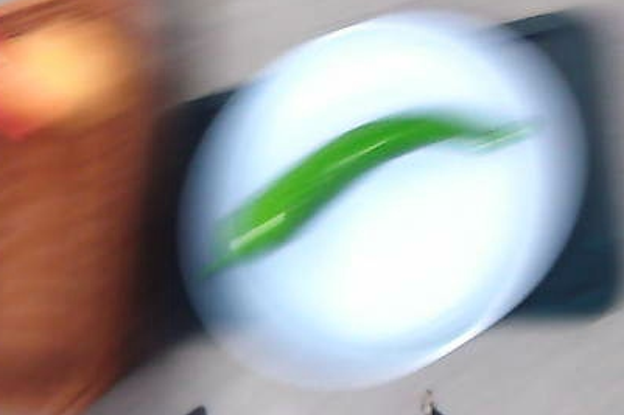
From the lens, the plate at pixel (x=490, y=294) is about 13.4 in away.
